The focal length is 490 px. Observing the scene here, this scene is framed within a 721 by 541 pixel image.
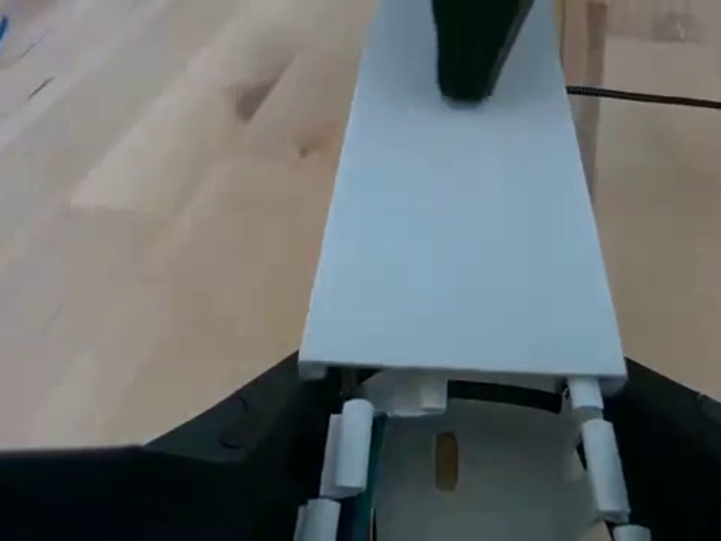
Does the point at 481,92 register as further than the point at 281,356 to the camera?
No

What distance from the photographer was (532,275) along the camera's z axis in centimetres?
8.2

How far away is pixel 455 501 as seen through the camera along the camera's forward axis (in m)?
0.101

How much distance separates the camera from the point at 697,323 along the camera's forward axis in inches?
4.44

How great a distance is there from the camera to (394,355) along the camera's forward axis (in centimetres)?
7.7

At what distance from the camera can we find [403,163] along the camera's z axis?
3.96 inches

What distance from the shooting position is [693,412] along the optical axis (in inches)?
2.56

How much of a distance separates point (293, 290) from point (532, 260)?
78 millimetres

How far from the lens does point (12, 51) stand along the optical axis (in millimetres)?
242

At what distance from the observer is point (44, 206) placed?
177 mm

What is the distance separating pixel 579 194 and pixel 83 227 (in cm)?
15.4

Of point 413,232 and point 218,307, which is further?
point 218,307

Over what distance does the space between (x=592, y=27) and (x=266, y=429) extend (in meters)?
0.221

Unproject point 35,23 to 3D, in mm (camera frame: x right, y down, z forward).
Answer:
(-160, -123, 259)

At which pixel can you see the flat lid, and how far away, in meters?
[461, 226], 0.090 meters

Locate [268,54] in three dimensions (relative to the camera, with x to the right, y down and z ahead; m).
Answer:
(-0.040, -0.095, 0.221)

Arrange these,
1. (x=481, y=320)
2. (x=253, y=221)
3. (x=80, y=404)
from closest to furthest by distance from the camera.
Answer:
(x=481, y=320)
(x=80, y=404)
(x=253, y=221)

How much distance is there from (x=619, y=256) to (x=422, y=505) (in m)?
0.083
